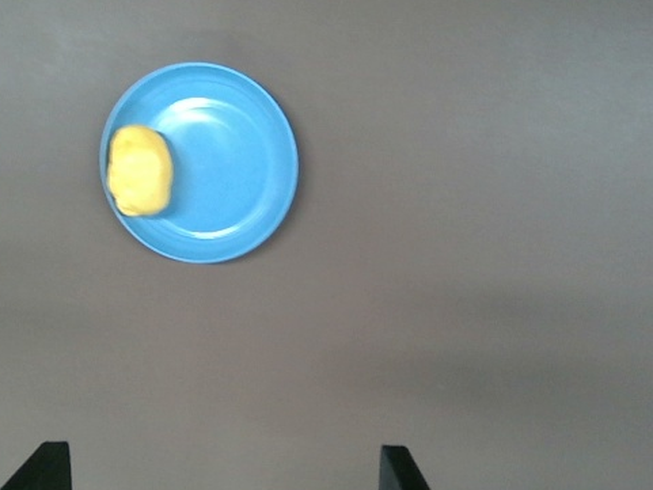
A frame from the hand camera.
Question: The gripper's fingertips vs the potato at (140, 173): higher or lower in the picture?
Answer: lower

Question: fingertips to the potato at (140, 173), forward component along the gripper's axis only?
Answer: 362 mm

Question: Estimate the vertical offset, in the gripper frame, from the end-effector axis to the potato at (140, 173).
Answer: up by 108 mm

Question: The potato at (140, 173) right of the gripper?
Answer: no

